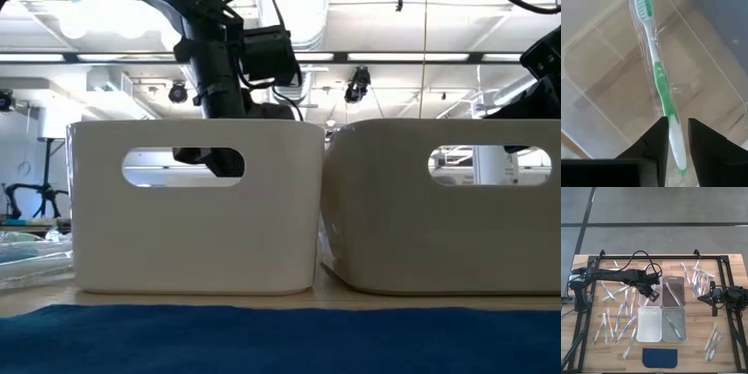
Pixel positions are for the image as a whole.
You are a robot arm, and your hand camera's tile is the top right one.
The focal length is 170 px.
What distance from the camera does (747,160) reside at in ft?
0.182

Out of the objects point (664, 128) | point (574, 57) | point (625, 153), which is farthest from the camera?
point (574, 57)

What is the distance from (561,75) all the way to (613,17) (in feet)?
0.275

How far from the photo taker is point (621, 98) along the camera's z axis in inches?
7.64

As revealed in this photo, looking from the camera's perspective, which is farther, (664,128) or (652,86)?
(652,86)

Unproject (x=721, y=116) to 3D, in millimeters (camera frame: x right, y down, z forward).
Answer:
(83, 29, 205)

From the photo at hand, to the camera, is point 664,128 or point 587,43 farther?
point 587,43

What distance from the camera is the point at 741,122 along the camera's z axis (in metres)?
0.200

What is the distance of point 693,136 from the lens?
0.296ft

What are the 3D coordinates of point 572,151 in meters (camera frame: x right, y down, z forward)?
(-0.087, 0.061, 0.182)

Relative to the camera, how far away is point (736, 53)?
0.183 meters

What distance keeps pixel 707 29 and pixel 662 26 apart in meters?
0.054

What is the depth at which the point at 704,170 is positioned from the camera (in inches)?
2.96

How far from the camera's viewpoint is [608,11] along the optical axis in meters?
0.186

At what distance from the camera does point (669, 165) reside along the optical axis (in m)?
0.194

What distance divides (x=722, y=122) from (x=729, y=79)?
5.3cm

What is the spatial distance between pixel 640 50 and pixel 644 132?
0.094 m
